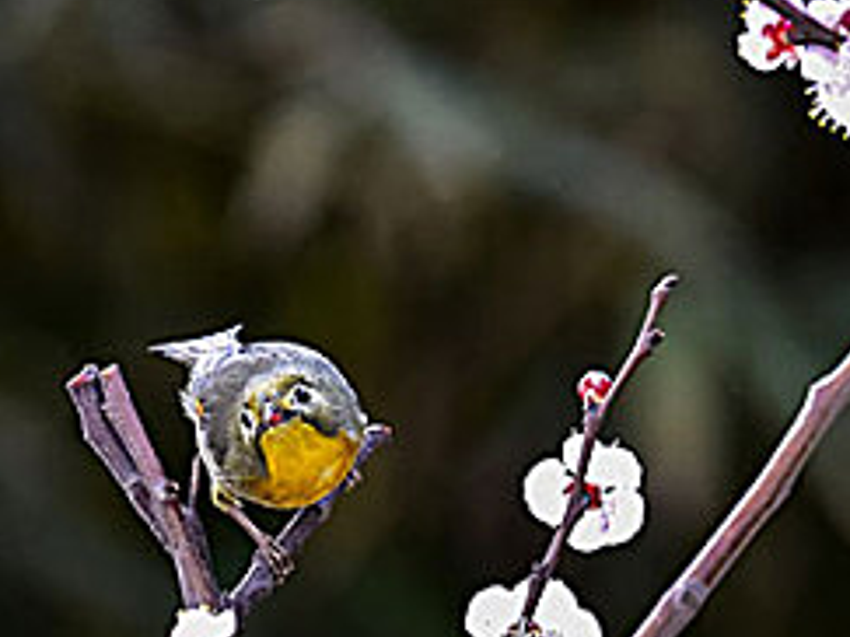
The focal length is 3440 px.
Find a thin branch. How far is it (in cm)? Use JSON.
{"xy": [561, 544], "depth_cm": 81.0}
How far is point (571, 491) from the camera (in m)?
0.820
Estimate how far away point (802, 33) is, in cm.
79.4
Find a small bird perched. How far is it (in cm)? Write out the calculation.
Location: (267, 421)
Opposite edges: (208, 337), (320, 498)
Size in the image = √((320 - 208)² + (498 - 337)²) = 196 px
Physical size ≈ 5.1 cm
Depth = focal length × physical size / size in the image = 3440 × 5.1 / 196 = 89.5 cm
